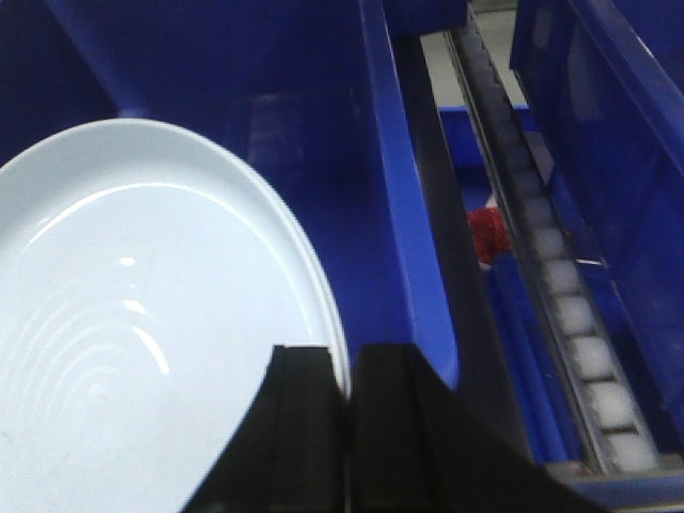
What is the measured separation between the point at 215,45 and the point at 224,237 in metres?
0.46

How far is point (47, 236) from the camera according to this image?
18.7cm

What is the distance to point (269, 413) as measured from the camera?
3.47 inches

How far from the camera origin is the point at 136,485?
157 millimetres

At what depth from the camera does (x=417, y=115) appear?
0.54 metres

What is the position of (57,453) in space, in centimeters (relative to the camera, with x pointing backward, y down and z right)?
(-16.7, 6.7, -8.9)

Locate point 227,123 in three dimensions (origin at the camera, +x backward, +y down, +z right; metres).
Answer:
(-0.589, -0.129, -0.127)

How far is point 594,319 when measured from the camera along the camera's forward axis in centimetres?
40.1

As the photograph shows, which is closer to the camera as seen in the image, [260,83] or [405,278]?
[405,278]

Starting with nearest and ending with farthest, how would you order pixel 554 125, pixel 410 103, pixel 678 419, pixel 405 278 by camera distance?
pixel 405 278 < pixel 678 419 < pixel 554 125 < pixel 410 103

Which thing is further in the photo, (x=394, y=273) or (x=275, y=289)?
(x=394, y=273)

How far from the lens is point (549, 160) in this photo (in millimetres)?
530

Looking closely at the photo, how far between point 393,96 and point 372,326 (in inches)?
7.56

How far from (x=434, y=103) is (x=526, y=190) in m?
0.14

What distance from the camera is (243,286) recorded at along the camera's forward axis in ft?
0.52

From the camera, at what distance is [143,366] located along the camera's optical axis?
0.17 m

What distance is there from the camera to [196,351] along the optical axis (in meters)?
0.16

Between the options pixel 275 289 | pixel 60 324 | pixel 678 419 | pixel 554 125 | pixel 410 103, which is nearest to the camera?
pixel 275 289

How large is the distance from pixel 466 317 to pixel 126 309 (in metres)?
0.26

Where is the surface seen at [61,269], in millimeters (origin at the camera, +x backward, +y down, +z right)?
(-184, 11, -97)

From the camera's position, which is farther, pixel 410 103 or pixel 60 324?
pixel 410 103

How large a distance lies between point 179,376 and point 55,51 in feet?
1.67

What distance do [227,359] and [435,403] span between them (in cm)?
8.4
